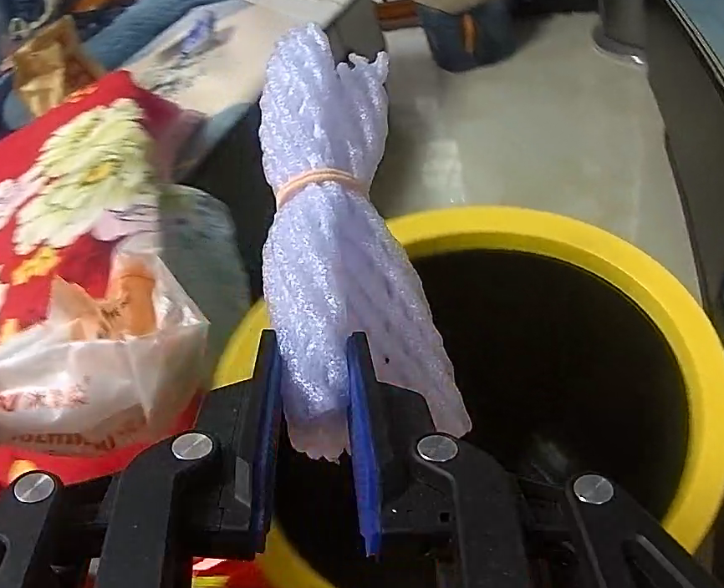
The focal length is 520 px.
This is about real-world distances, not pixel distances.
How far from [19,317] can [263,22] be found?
1081 millimetres

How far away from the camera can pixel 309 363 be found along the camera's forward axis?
0.12 meters

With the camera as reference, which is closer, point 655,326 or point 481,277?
point 655,326

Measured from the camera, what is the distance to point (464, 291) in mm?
352

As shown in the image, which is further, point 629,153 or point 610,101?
point 610,101

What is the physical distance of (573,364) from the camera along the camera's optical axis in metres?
0.35

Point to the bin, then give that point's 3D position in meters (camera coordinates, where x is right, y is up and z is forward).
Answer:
[692, 332], at (0.178, -0.027, 0.235)

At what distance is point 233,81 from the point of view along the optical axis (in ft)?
2.90

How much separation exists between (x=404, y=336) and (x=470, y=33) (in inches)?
61.52

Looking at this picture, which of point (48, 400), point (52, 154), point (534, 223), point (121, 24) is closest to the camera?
point (48, 400)

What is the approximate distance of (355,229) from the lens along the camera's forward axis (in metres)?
0.14

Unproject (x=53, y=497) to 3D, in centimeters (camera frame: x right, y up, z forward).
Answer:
(-4.4, -3.2, 6.1)

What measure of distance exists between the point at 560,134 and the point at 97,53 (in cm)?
148.1

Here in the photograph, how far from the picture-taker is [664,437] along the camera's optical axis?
247mm

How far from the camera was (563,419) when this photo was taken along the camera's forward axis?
380mm

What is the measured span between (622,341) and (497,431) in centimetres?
16.7

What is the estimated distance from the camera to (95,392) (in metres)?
0.13

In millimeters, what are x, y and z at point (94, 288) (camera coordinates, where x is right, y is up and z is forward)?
(-162, 0, 284)
